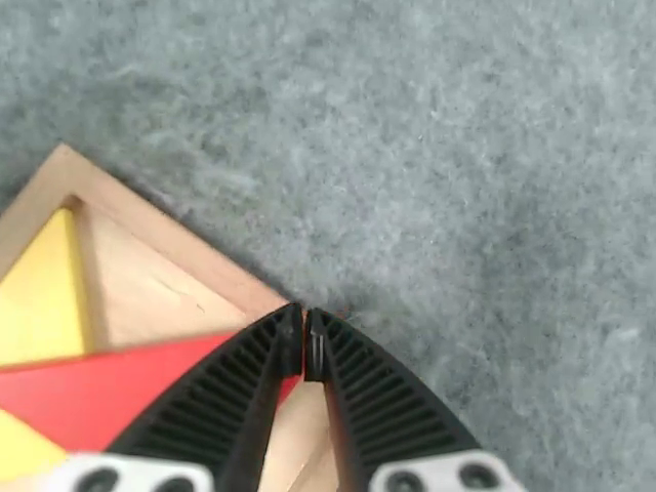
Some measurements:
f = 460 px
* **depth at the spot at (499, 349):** 0.161 m.
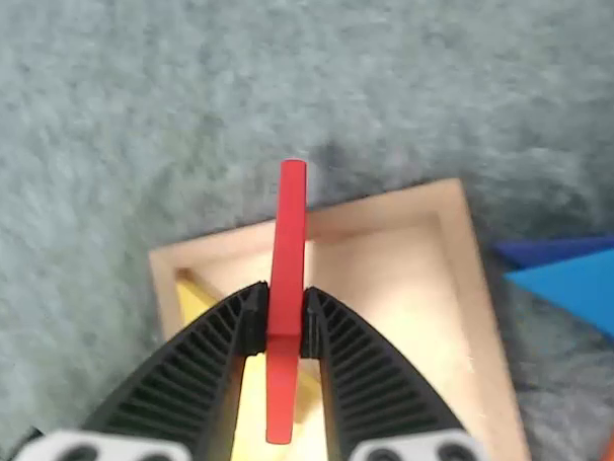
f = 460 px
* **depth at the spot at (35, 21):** 0.221 m.
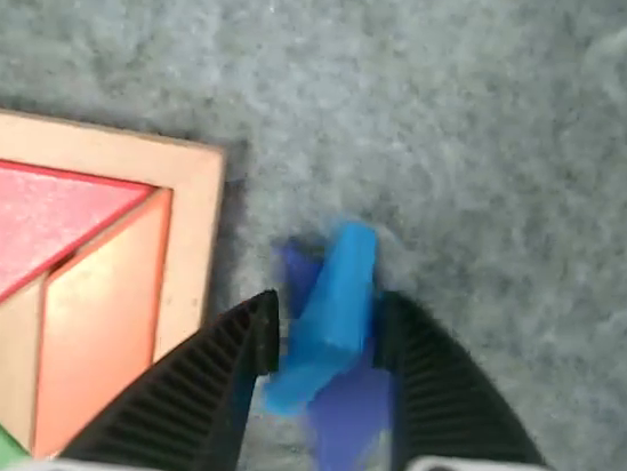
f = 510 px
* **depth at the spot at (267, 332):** 0.116 m.
